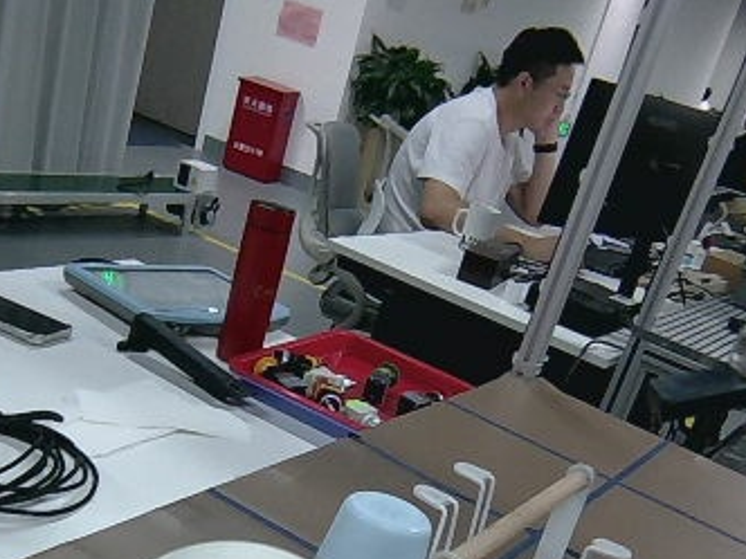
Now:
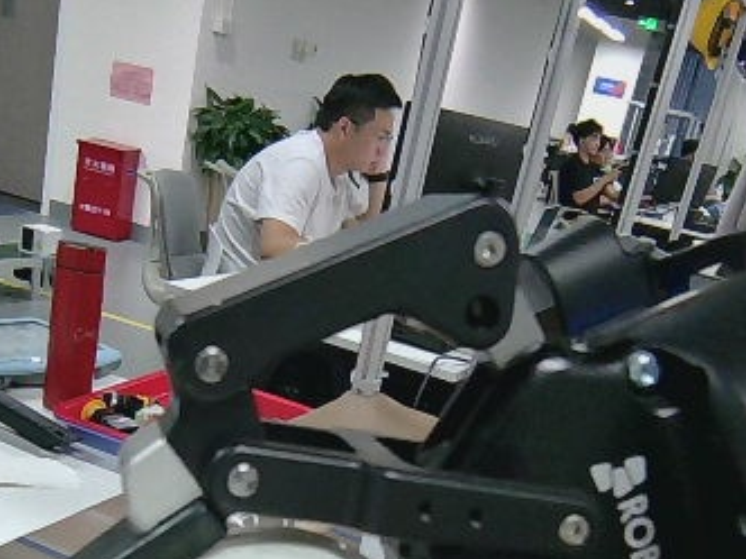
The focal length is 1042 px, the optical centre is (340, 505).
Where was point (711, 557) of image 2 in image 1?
moved
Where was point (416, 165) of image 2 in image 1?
[608, 154]
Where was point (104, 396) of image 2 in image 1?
[276, 353]
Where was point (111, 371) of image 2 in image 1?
[278, 327]
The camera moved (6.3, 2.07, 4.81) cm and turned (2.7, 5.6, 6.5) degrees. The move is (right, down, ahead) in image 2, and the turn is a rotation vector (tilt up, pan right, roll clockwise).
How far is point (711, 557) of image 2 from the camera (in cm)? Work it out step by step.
Same point in image 1: it moved, so can't triangulate
Estimated depth ~ 19.0 cm
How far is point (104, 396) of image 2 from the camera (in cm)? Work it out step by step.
Same point in image 1: (276, 353)
Lens distortion: small
Without the rotation = (276, 353) rotated by (-2.7, -5.6, -6.5) degrees = (159, 415)
Disparity in x = 159 - 104 = 55 px
Pixels from centre = 159 - 340 = -181 px
Depth = (focal length * move right - pixels from centre * move ahead) / disparity = (1042 * 6.3 - (-181) * 4.81) / 55 = (6564.6 - (-870.61)) / 55 = 7435.21 / 55 = 135.2 cm
